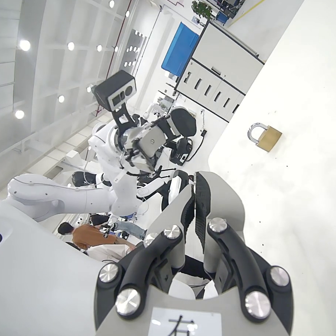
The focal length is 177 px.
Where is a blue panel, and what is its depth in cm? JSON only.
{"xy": [179, 53], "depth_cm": 171.8}
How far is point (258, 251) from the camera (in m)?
0.280
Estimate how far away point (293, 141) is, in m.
0.300
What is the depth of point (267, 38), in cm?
228.9
